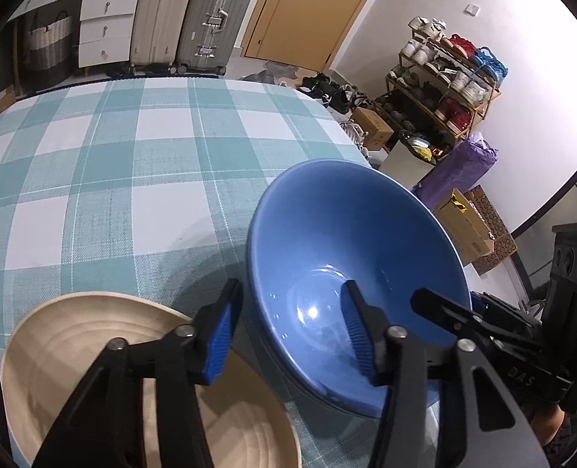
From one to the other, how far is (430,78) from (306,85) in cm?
107.1

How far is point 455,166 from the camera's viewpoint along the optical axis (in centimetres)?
127.6

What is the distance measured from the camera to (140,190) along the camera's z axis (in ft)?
0.785

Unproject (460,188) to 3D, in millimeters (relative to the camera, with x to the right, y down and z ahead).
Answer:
(1251, -308, 1406)

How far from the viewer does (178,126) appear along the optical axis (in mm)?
317

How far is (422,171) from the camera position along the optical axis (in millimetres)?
1322

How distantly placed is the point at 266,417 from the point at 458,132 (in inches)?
71.39

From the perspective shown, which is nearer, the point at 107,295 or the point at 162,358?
the point at 162,358

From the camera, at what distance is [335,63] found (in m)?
2.289

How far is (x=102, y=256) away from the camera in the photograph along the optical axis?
7.33 inches

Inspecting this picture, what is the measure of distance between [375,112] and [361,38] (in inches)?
42.83

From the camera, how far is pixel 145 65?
1143 millimetres

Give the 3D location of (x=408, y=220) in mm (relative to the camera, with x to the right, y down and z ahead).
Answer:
(115, -11, 210)

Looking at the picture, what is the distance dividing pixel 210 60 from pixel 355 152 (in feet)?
4.949

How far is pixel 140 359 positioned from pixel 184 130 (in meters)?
0.337

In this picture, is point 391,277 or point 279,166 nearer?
point 391,277

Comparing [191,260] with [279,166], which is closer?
[191,260]

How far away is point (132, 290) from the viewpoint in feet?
0.609

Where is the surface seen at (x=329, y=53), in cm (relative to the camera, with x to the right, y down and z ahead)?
(43.5, -191.9, 201.6)

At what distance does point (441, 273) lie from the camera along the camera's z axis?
0.643 feet

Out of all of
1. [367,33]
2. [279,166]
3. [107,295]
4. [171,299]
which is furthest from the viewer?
[367,33]

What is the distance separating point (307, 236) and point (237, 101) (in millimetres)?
349

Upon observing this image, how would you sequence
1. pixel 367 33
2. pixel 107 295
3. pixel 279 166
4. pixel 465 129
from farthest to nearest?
pixel 367 33 > pixel 465 129 > pixel 279 166 > pixel 107 295
